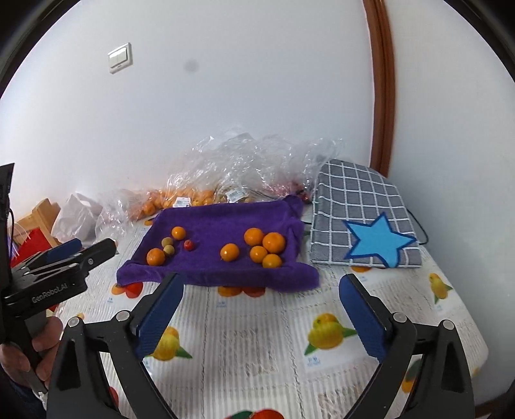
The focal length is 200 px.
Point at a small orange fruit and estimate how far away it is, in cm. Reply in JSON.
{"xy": [274, 242], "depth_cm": 36.4}
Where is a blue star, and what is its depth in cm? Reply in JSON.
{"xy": [378, 240], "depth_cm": 34.6}
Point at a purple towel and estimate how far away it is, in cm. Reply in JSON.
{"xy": [211, 226], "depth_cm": 47.0}
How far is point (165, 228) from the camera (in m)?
0.465
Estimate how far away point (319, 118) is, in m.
0.536
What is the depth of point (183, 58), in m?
0.397
